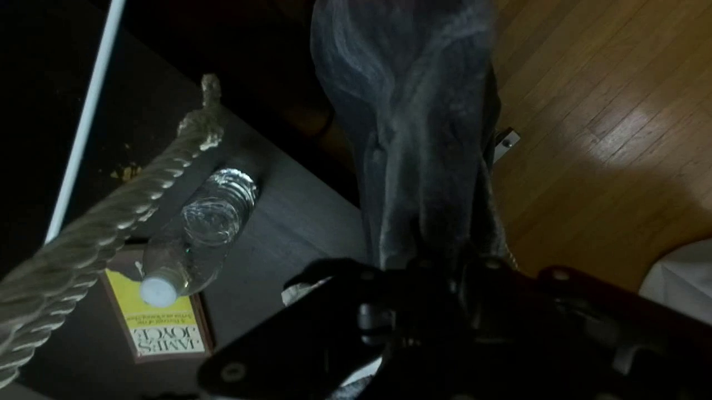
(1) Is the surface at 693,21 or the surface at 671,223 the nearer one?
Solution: Looks like the surface at 693,21.
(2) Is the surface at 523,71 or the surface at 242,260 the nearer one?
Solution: Looks like the surface at 242,260.
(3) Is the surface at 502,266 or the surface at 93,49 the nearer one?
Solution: Looks like the surface at 502,266.
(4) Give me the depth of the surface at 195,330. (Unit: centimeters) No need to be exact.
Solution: The depth is 57 cm.
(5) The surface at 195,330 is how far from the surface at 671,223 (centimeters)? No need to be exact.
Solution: I'd say 107 cm.
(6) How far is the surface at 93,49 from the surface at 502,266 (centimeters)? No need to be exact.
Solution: They're about 45 cm apart.
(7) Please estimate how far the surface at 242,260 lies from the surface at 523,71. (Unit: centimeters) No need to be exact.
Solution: 67 cm
